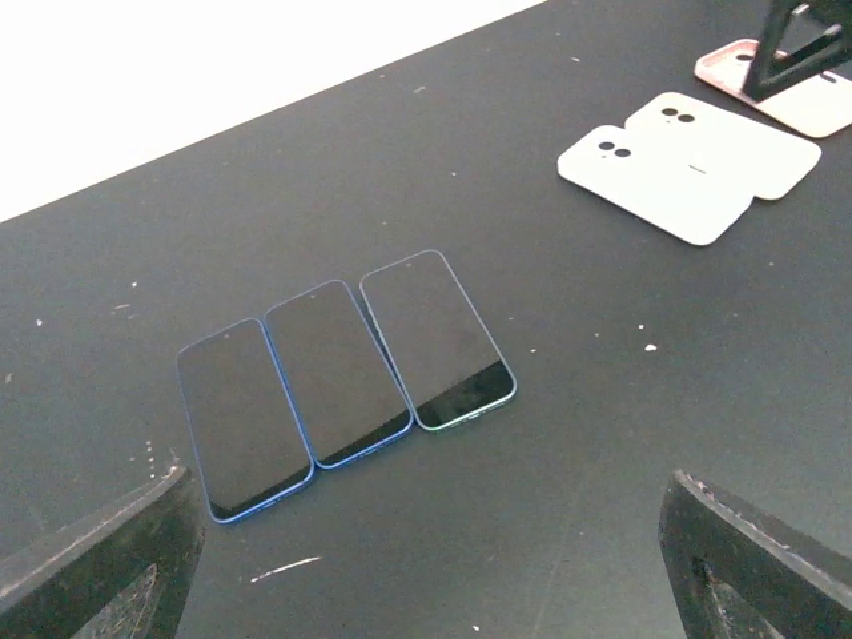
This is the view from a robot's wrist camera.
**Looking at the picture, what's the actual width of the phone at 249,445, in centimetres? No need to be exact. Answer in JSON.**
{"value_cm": 7}

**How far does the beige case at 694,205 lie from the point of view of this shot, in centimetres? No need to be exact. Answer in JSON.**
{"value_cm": 43}

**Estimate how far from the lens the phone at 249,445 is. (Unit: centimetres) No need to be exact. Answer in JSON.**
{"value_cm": 35}

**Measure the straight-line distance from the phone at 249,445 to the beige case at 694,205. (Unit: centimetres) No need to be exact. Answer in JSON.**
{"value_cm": 39}

